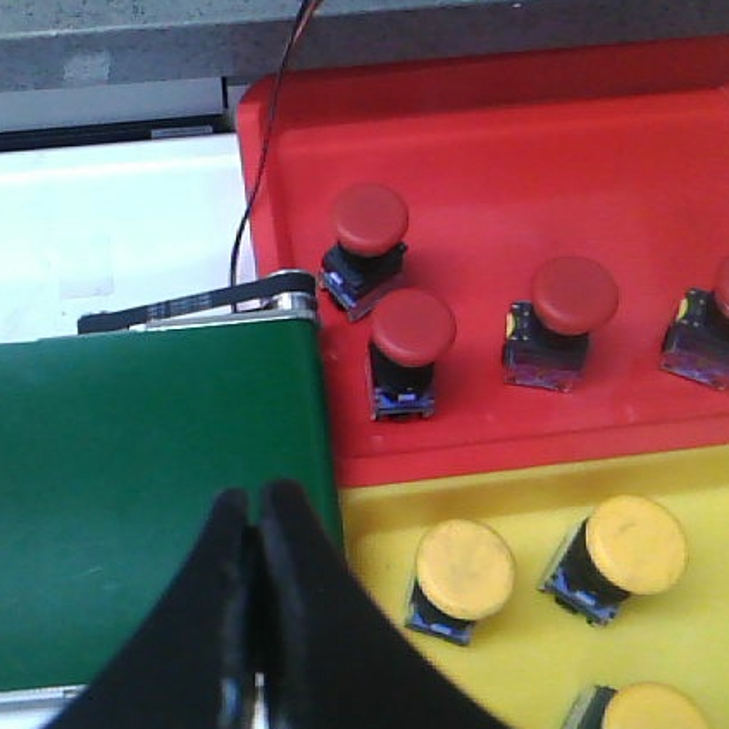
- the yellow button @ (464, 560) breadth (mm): 36
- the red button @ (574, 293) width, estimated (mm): 36
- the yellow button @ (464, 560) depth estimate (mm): 327
